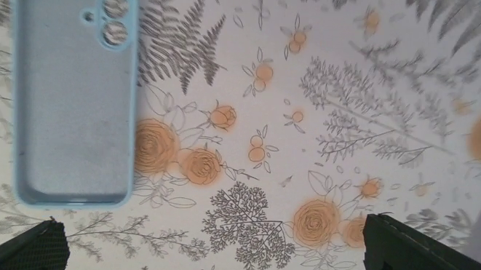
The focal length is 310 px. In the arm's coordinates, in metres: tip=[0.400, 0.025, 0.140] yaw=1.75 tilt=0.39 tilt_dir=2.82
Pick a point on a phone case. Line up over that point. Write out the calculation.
Phone case: at (73, 70)
Going straight down, the gripper lands at: (183, 153)
Gap right in the image ≈ -0.072 m
Gap up in the image ≈ 0.060 m
Image right, in the arm's axes = (cos(yaw), sin(yaw)) = (cos(1.75), sin(1.75)) = (-0.178, 0.984)
Image up, in the arm's axes = (-sin(yaw), cos(yaw)) = (-0.984, -0.178)
Move = gap right × image right + gap up × image up = -0.072 × (-0.178, 0.984) + 0.060 × (-0.984, -0.178) = (-0.046, -0.082) m
Goal = tip + move = (0.400, 0.025) + (-0.046, -0.082) = (0.354, -0.057) m
Distance to move = √((-0.046)² + (-0.082)²) = 0.094 m
Already lined up (within 0.02 m)? 0.094 ≥ 0.02, so no
